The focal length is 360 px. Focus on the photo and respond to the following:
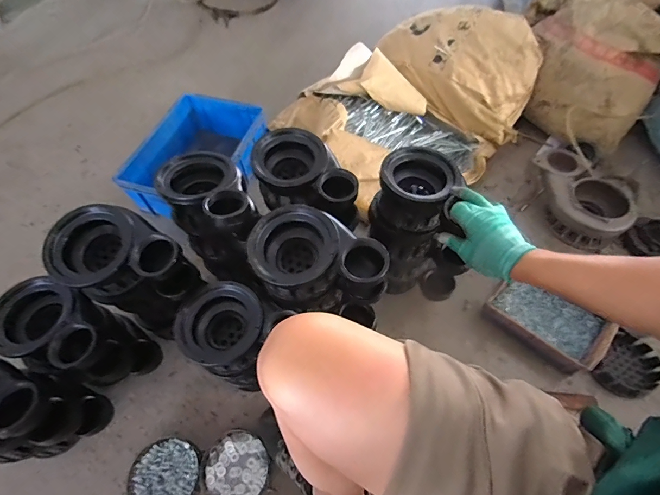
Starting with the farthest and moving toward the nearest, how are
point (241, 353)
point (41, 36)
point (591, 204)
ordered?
point (41, 36) → point (591, 204) → point (241, 353)

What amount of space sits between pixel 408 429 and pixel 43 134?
148.8cm

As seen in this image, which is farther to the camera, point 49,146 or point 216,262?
point 49,146

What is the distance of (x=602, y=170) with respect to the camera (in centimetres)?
105.8

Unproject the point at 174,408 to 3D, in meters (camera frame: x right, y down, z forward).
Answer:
(-0.337, 0.348, 0.770)

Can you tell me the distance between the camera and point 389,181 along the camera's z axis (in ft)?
2.074

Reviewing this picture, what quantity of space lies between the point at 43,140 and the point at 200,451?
1.161 m

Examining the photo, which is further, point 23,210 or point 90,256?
point 23,210

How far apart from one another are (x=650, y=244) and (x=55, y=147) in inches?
69.99

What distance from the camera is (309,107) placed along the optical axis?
1138 mm

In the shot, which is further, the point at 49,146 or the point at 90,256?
the point at 49,146

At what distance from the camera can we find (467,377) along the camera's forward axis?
0.386m

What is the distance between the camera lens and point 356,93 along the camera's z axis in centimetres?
111.0

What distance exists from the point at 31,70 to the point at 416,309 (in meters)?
1.753

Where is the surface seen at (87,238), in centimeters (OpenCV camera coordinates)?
(-41.6, -1.6, 61.0)

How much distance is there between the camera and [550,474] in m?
0.320

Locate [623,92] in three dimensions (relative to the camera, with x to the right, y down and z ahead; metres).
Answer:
(0.835, -0.440, 1.011)

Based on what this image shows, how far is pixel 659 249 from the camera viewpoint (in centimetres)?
88.8

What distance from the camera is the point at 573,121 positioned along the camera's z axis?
1.045 m

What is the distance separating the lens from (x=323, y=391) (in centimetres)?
33.5

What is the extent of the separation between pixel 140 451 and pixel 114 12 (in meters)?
1.800

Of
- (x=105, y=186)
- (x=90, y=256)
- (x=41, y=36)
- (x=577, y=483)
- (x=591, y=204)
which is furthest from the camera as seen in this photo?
(x=41, y=36)

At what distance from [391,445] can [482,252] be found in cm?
30.7
